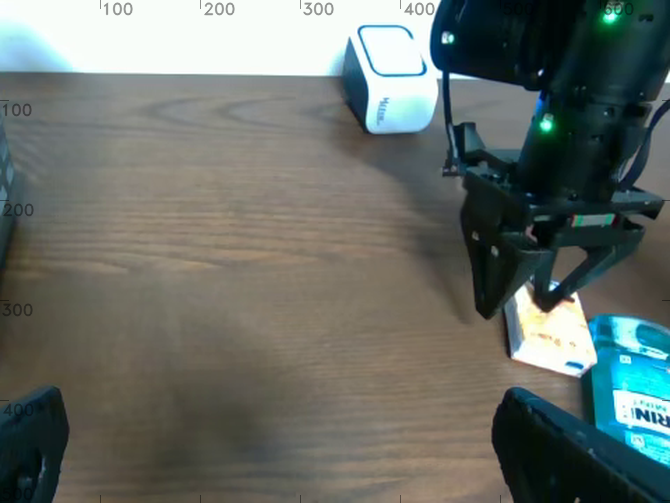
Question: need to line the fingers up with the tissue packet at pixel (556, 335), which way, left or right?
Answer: right

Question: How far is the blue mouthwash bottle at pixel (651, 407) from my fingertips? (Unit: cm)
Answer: ~31.0 centimetres

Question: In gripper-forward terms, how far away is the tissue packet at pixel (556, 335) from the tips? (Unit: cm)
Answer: ~19.7 centimetres

